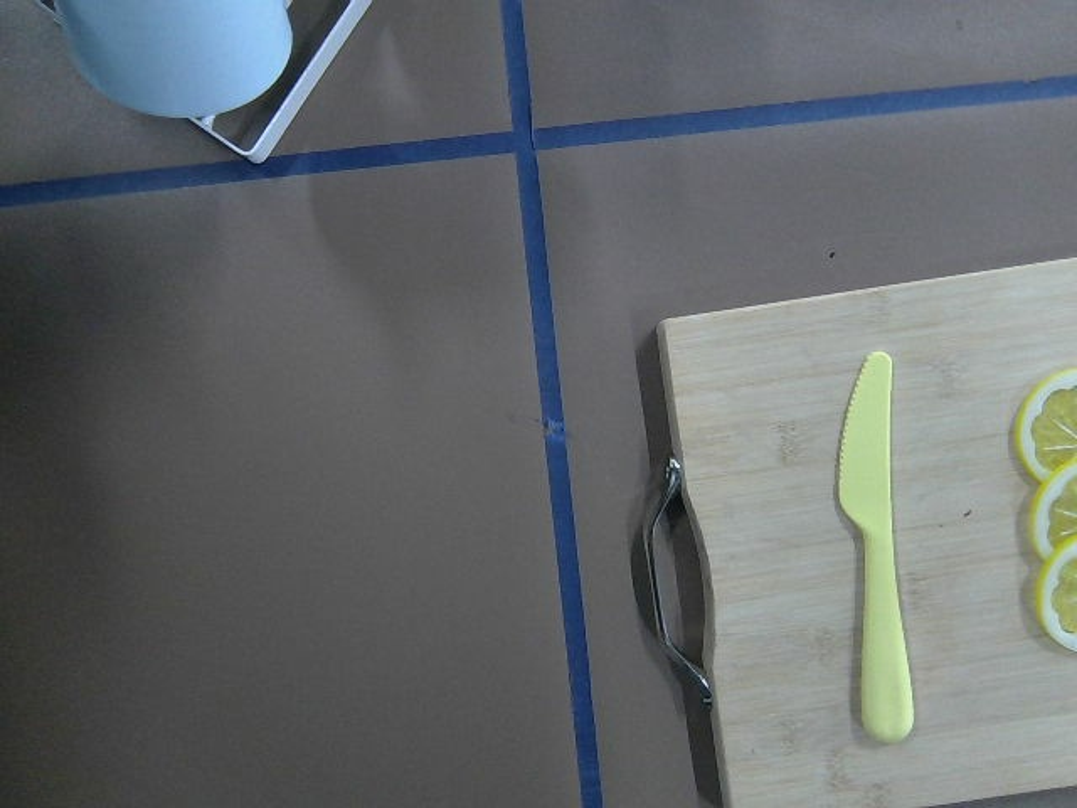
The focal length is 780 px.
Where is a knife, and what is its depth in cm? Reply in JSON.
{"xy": [865, 436], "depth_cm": 35.3}
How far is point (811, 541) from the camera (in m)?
0.356
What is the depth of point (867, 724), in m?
0.357
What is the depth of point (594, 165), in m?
0.365
